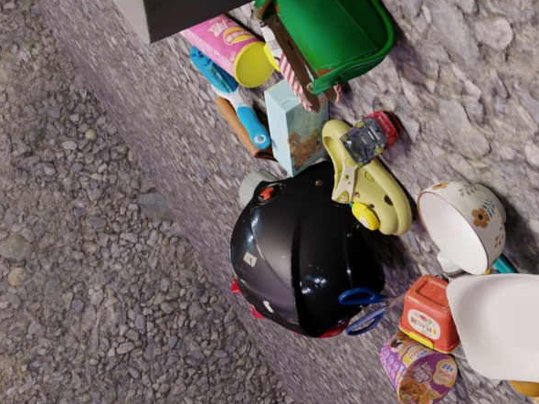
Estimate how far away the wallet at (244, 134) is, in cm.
143.3
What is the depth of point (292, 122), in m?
1.188
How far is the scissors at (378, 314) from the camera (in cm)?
123.0
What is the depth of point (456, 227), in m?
0.911
